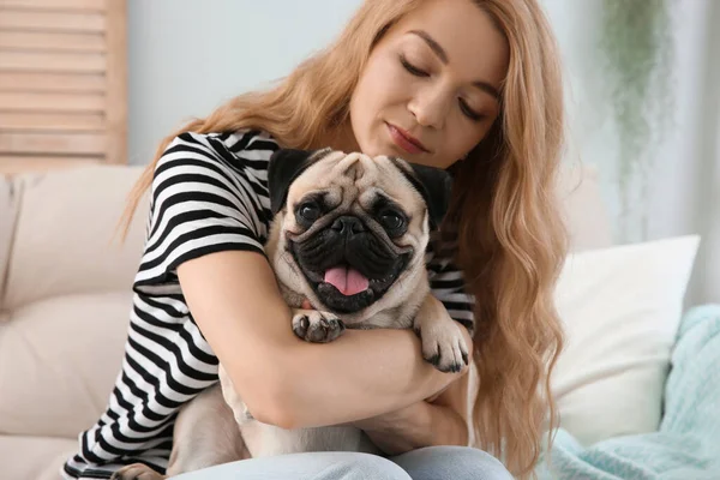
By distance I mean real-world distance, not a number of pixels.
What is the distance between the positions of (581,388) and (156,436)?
107 centimetres

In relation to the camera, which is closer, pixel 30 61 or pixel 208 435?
pixel 208 435

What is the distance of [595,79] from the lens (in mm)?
3244

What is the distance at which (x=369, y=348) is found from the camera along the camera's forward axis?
1148mm

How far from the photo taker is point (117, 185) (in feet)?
7.10

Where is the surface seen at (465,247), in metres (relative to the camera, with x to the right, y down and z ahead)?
(0.19, 0.01, 1.59)

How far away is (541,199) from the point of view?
1.48m

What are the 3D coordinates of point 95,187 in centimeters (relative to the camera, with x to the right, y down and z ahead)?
(-65, -13, 215)

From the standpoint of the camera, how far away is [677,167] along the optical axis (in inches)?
130

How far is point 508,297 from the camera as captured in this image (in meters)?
1.49

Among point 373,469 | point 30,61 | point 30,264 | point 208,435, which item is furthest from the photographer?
point 30,61

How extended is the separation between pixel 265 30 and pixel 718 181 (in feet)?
5.72

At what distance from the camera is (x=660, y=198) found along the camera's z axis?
332 centimetres

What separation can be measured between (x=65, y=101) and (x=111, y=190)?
29.7 inches

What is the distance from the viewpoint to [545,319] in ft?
4.94

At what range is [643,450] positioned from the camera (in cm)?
181

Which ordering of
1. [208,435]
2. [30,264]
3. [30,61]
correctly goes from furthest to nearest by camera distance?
[30,61]
[30,264]
[208,435]

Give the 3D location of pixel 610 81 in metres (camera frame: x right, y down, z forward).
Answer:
(0.93, -0.59, 3.24)

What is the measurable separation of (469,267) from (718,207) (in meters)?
1.99

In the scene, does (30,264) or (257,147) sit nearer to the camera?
(257,147)

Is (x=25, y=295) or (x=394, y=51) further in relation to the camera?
(x=25, y=295)

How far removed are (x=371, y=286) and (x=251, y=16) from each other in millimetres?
1900

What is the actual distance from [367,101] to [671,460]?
995 millimetres
